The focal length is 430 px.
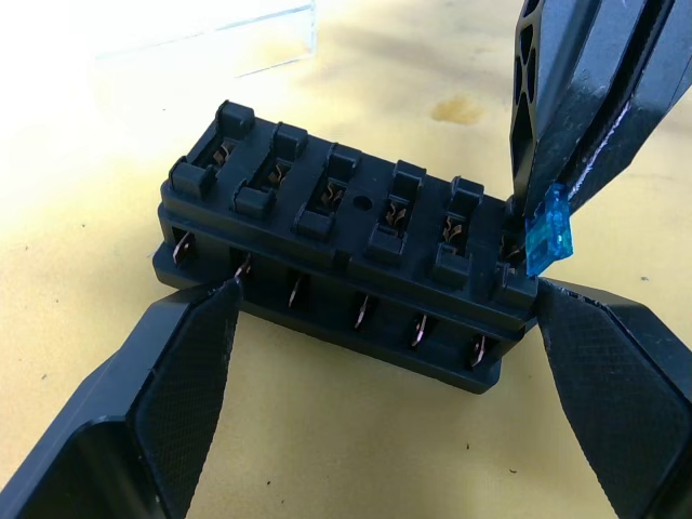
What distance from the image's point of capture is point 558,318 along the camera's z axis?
8.8cm

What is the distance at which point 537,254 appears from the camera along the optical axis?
91 millimetres

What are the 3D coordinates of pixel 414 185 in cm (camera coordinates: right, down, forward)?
(1.8, -1.9, 11.1)

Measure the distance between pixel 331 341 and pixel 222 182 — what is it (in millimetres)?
51

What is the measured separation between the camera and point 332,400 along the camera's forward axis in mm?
111

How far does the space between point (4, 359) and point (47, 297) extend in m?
0.02

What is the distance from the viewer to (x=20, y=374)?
103 millimetres

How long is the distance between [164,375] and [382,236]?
56 millimetres

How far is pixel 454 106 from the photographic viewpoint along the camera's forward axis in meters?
0.18

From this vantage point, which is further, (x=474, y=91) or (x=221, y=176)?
(x=474, y=91)

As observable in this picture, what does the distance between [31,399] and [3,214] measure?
2.39 inches

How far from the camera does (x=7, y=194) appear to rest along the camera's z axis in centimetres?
13.1

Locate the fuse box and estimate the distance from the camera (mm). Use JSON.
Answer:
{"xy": [346, 253], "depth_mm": 102}

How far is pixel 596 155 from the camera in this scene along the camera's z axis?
0.09 metres

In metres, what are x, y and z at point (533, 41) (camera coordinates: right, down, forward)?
(0.037, -0.043, 0.084)

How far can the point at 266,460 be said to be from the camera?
10.0 centimetres

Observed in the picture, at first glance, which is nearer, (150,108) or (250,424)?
(250,424)
